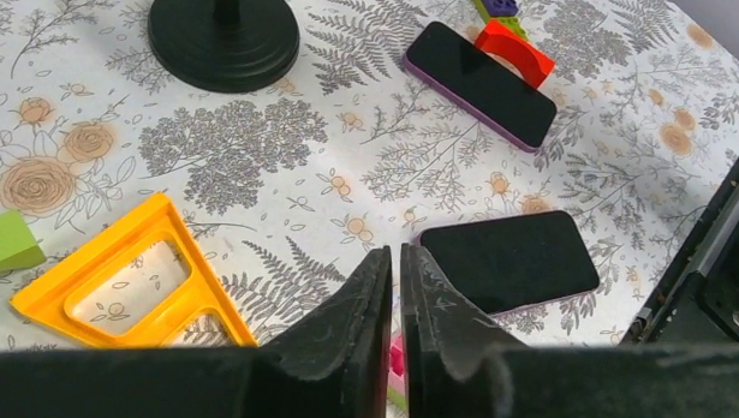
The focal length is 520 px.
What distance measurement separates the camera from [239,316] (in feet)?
0.998

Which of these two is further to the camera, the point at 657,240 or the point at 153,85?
the point at 657,240

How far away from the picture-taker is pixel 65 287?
0.292 m

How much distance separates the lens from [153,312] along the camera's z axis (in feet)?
0.965

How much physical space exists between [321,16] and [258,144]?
15.1 centimetres

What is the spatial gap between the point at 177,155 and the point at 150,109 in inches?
1.62

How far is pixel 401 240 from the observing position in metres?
0.374

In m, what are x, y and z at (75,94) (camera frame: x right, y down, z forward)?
(-0.198, -0.078, 0.357)

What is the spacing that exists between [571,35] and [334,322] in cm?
55.7

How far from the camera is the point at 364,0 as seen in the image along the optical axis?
480mm

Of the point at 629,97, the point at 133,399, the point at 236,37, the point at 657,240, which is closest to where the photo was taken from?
the point at 133,399

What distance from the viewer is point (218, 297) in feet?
1.030

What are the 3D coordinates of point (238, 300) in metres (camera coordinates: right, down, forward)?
(-0.079, 0.056, 0.323)

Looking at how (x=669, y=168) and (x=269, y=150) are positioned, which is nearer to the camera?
(x=269, y=150)

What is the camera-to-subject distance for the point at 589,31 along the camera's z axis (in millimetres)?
563

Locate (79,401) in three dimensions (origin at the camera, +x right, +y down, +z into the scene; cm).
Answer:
(-1.8, 1.2, 3.3)

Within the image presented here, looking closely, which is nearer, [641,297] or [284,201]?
[284,201]

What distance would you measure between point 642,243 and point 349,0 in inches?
13.52

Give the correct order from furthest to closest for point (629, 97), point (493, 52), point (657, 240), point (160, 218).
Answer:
point (629, 97)
point (493, 52)
point (657, 240)
point (160, 218)

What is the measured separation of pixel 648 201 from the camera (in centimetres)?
46.4

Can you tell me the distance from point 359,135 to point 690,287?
0.311 metres

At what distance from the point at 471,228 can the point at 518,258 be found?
0.043m

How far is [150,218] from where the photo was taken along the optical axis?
1.048 feet
